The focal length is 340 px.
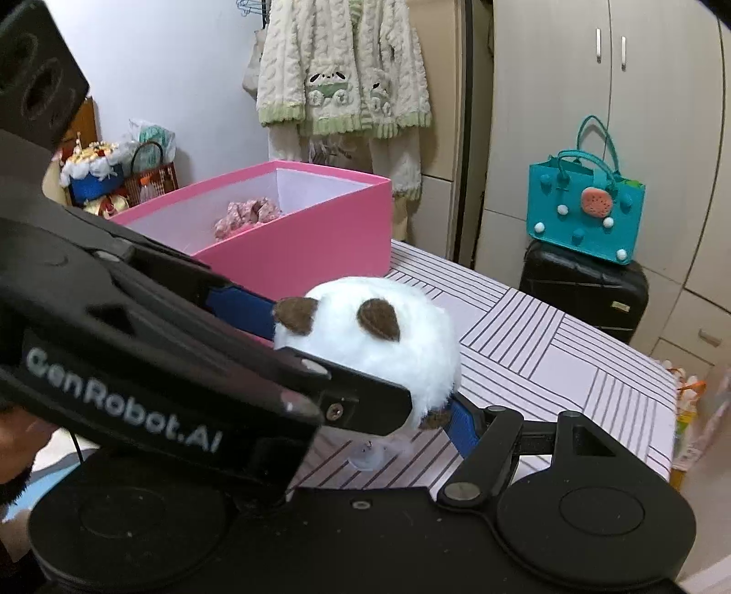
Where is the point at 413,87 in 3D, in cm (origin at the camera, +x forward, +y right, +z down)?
(88.9, 16.8, -73.4)

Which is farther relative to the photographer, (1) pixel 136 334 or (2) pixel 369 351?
(2) pixel 369 351

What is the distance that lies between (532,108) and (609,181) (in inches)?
12.73

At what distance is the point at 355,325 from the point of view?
11.3cm

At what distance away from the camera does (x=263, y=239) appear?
23.2cm

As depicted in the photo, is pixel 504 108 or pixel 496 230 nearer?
pixel 504 108

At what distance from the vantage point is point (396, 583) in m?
0.04

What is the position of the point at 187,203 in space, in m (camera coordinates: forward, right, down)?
(0.355, -0.208, -0.138)

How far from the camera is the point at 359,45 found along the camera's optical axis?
2.547 feet

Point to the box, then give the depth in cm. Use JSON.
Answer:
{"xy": [297, 243], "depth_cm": 26.0}

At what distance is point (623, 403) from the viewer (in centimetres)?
22.1

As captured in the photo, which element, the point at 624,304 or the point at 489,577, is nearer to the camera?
the point at 489,577

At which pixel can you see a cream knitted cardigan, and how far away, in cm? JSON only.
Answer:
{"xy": [342, 69], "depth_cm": 77.3}

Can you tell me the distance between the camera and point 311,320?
0.12 m

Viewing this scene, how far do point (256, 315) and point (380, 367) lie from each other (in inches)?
2.77

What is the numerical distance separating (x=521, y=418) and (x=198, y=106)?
152.4cm

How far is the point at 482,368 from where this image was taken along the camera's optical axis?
26.5cm

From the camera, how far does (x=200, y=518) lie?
46 mm

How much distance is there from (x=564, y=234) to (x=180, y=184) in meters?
1.40
